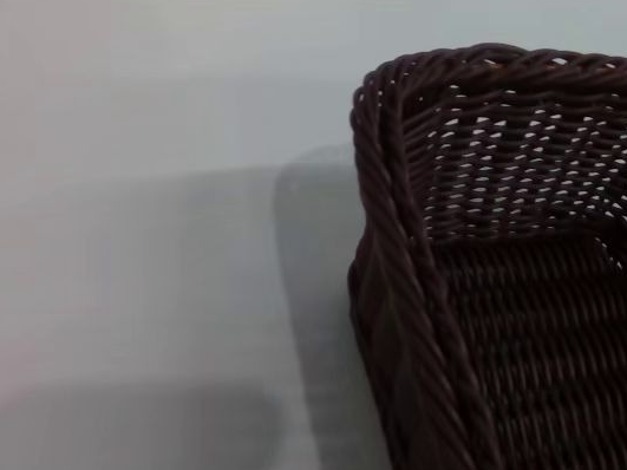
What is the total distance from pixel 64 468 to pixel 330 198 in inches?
7.85

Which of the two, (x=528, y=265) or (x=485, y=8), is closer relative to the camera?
(x=528, y=265)

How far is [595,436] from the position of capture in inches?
13.95

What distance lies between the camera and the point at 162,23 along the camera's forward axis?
46.3cm

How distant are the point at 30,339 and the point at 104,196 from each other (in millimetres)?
87

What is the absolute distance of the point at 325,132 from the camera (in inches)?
17.60

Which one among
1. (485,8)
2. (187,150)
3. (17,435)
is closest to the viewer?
(17,435)

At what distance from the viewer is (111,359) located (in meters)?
0.346

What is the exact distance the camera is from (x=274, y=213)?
40.9 centimetres

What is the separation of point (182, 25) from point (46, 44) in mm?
84

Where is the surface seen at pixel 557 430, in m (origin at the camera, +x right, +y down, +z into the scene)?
(0.119, 0.095, 0.352)

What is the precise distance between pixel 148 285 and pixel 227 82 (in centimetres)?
14.9

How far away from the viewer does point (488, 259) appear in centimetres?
40.1

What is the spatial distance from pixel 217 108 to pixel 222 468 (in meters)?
0.214

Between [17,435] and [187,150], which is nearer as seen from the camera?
[17,435]

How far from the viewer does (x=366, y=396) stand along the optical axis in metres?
0.362

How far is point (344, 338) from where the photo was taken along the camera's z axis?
1.239ft

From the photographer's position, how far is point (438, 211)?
0.381 meters

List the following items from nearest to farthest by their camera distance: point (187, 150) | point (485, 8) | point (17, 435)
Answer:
point (17, 435)
point (187, 150)
point (485, 8)

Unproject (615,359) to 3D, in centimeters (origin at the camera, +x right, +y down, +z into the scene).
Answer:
(15.9, 6.6, 38.1)

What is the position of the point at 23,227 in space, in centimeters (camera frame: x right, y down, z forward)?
(-14.8, -0.4, 37.3)

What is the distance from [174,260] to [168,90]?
4.60 inches
